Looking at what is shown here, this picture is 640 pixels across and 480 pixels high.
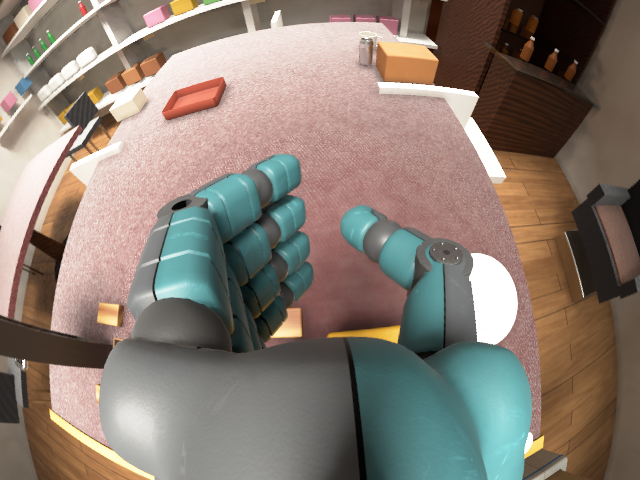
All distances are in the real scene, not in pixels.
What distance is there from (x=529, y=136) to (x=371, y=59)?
5.412 ft

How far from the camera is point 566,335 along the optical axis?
0.98 m

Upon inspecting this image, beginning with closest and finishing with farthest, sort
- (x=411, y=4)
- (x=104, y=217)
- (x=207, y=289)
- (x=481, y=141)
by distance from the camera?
1. (x=207, y=289)
2. (x=104, y=217)
3. (x=481, y=141)
4. (x=411, y=4)

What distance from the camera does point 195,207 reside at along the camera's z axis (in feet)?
0.28

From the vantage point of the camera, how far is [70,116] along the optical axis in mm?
1269

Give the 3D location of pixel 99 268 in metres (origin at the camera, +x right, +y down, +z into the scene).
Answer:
(-0.704, 0.091, 0.561)

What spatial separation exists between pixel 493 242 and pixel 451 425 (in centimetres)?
66.6

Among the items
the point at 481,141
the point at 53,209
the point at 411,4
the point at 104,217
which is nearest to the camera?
the point at 104,217

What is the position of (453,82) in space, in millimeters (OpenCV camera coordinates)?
(1200, -1416, 1672)

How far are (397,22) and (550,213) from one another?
2.11 metres

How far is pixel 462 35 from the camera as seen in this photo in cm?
128.2

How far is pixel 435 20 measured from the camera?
178.7cm

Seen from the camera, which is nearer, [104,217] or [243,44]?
[104,217]

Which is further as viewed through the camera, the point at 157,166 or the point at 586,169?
the point at 586,169

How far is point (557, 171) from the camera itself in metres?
1.54

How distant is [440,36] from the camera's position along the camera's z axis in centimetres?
159.2

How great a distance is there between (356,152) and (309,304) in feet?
1.42

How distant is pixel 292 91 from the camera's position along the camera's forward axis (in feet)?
2.69

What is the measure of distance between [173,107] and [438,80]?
235.8 cm

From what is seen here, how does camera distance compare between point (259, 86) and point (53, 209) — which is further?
point (53, 209)

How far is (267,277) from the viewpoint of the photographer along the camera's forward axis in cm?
14.1

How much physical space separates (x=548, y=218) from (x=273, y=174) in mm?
2200

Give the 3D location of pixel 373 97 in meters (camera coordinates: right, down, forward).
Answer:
(0.194, -0.518, 0.779)
